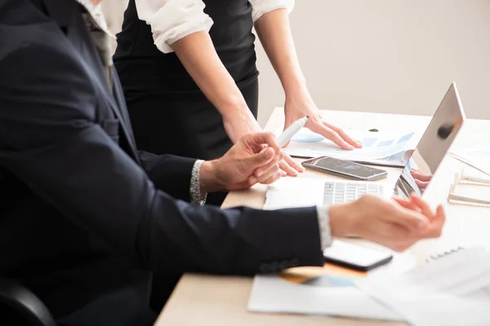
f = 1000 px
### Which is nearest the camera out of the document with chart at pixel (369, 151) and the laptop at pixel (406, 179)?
laptop

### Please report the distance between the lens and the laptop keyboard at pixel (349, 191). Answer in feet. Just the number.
5.3

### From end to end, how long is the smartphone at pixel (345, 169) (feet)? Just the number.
0.5

